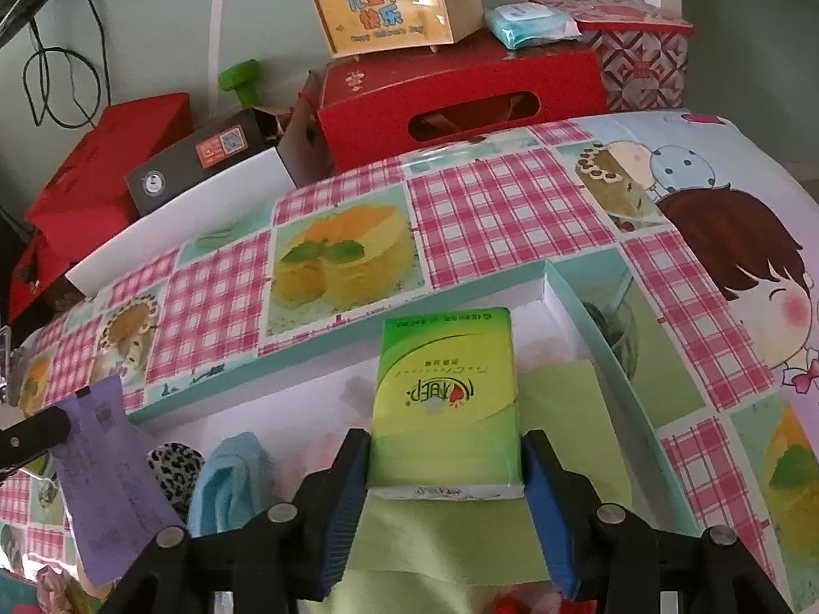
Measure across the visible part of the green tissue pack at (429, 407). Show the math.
Actual size ≈ 4.5 cm
Opposite edges: (373, 411), (517, 402)
Apparent size = sqrt((517 - 373)^2 + (411 - 402)^2) = 144 px
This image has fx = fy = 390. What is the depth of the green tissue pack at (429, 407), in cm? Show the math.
Depth = focal length * actual size / apparent size = 390 * 4.5 / 144 = 12.2 cm
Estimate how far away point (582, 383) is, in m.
0.150
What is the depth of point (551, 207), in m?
0.261
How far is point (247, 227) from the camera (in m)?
0.328
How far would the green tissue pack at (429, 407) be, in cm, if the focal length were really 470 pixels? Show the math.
Depth = focal length * actual size / apparent size = 470 * 4.5 / 144 = 14.7 cm
